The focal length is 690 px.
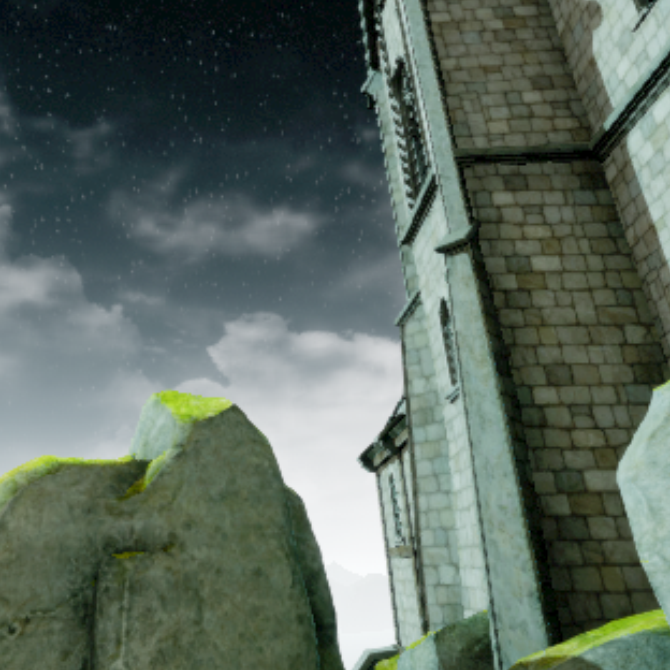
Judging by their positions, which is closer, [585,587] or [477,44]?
[585,587]

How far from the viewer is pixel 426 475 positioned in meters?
16.3

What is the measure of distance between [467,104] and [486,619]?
964cm

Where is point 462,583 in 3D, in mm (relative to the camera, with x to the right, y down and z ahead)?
(2414, 4755, 15262)

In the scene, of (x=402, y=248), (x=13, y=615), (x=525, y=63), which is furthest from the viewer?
(x=402, y=248)

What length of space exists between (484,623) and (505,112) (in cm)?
960

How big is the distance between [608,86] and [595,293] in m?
4.17

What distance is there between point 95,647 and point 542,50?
1431cm

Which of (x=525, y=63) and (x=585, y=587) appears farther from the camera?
(x=525, y=63)

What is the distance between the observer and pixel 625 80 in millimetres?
13262

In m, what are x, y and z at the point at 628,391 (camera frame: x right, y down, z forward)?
(4.96, 0.81, 13.00)

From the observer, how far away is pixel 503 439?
39.1 feet

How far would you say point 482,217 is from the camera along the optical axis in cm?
1377

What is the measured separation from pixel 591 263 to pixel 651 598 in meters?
5.60

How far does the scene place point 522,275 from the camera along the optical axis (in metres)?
13.5

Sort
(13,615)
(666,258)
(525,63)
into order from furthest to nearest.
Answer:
(525,63) > (666,258) > (13,615)

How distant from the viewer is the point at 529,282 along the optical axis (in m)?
13.4

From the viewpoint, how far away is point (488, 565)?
11630mm

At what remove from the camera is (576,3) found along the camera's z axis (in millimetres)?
14604

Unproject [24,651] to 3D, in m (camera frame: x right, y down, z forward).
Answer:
(-3.20, 3.15, 7.27)

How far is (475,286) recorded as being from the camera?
1282 centimetres

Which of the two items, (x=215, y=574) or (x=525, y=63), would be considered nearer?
(x=215, y=574)

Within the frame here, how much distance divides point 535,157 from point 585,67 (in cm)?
238
